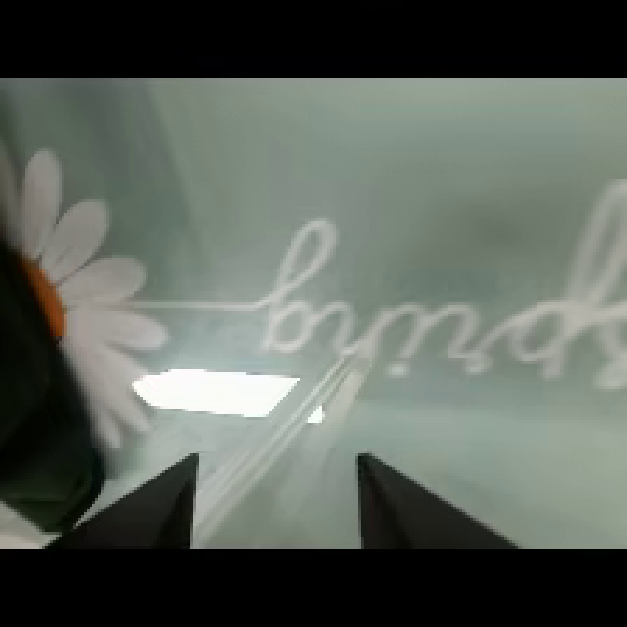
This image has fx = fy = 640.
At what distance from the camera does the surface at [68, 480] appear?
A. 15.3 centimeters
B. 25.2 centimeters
B
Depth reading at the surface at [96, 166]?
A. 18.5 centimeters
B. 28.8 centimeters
A
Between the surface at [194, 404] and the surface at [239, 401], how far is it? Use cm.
1.9 centimeters
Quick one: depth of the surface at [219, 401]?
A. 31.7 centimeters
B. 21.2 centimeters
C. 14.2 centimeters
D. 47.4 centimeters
B
